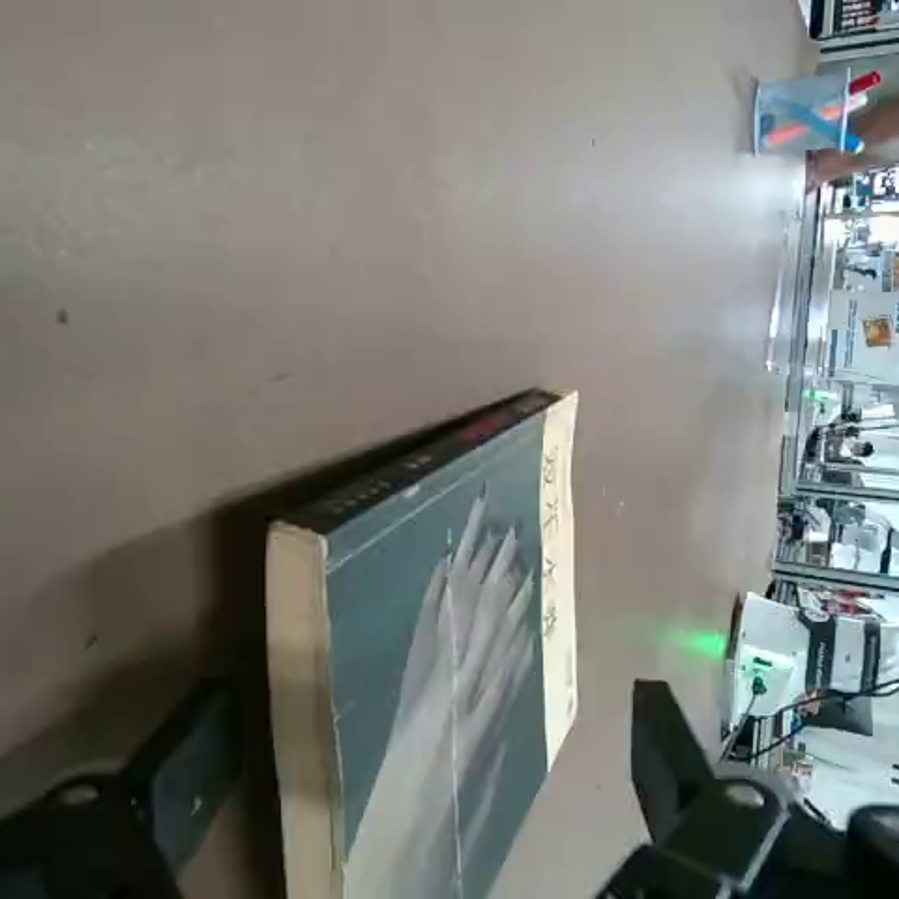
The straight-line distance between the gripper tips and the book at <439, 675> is 0.05 m.
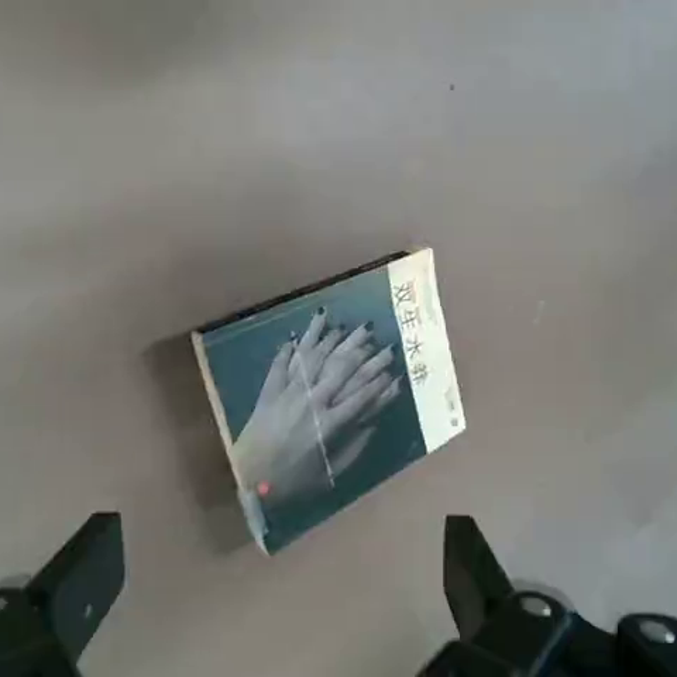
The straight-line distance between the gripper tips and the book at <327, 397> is 0.24 m.
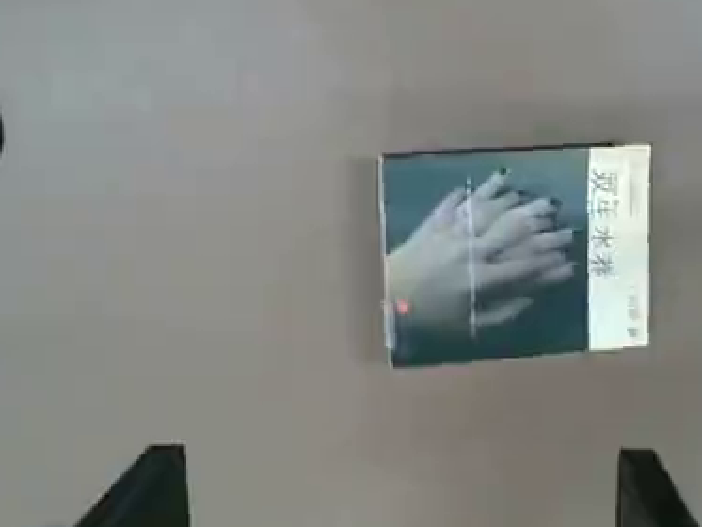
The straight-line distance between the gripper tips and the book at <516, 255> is 0.41 m.
